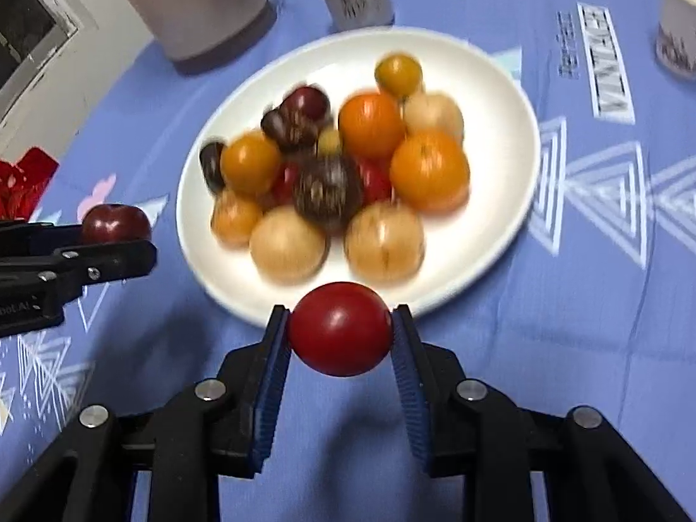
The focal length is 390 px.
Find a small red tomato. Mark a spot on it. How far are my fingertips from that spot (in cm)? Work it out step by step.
Where the fingertips would meet: at (341, 328), depth ~ 12.9 cm
Small red tomato: at (339, 325), depth ~ 10.1 cm
Ahead = object depth - fingertip depth = 10.1 - 12.9 = -2.8 cm
Right of the fingertips ~ -0.1 cm
Down from the fingertips ~ -0.9 cm
Total distance = sqrt(ahead**2 + right**2 + down**2) = sqrt((-2.8)**2 + (-0.1)**2 + (-0.9)**2) = 2.9 cm
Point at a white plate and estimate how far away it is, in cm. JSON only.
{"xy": [469, 240], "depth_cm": 21.3}
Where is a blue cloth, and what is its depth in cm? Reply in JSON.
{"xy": [669, 285], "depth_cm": 16.5}
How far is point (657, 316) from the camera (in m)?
0.160
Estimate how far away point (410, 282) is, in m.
0.211
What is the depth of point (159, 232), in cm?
31.7
